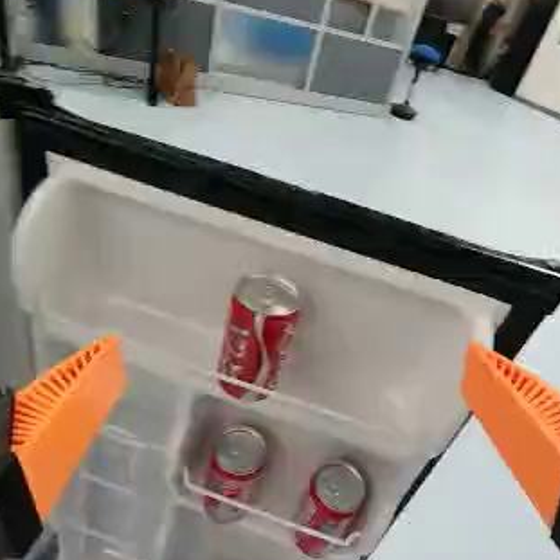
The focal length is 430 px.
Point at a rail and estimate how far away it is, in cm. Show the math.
Location: (326, 422)
Endpoints: (42, 312), (417, 451)
Span in pixels = √((417 − 42)² + (451 − 312)²) = 400 px
Actual span ≈ 34.1 cm
Distance from the camera = focal length × actual span ÷ span in pixels = 430 × 34.1 ÷ 400 = 36.7 cm
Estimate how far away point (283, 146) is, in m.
2.852
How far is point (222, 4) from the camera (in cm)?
321.5
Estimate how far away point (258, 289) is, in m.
0.345
